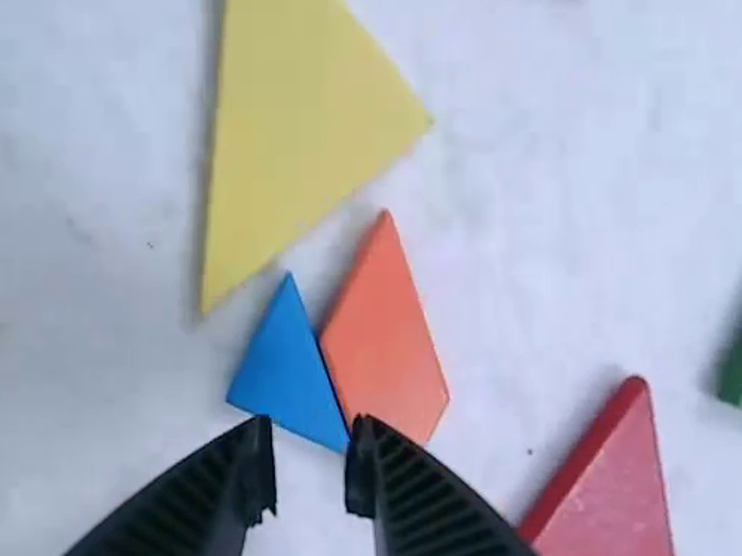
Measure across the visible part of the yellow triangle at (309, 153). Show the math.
Physical span ≈ 4.1 cm
Endpoints: (207, 148), (396, 159)
Span in the image = sqrt((396 - 207)^2 + (159 - 148)^2) = 189 px
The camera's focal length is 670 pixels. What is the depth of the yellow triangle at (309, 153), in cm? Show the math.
Distance from the camera = focal length * physical span / span in the image = 670 * 4.1 / 189 = 14.5 cm
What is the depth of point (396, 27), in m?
0.147
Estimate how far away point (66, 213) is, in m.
0.153
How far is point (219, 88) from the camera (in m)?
0.149
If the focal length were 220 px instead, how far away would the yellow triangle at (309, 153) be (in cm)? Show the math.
Distance from the camera = focal length * physical span / span in the image = 220 * 4.1 / 189 = 4.8 cm
